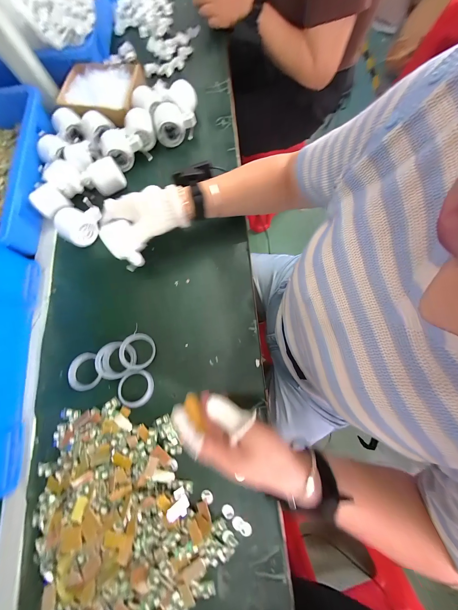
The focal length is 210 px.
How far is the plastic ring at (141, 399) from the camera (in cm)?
36.2
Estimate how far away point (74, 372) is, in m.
0.369
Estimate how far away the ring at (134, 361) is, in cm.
37.8
